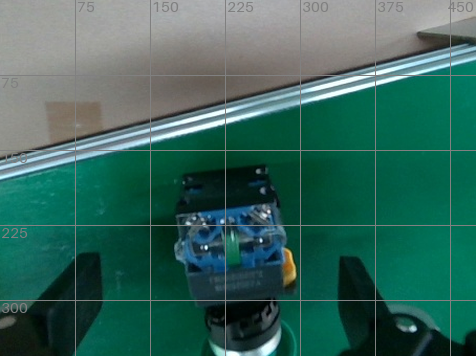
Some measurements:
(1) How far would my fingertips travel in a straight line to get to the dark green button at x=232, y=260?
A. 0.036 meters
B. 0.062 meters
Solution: A. 0.036 meters
